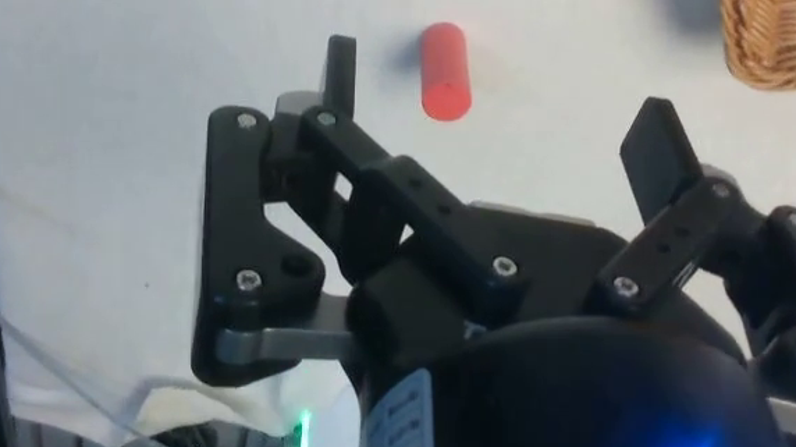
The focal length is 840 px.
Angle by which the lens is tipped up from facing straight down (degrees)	44
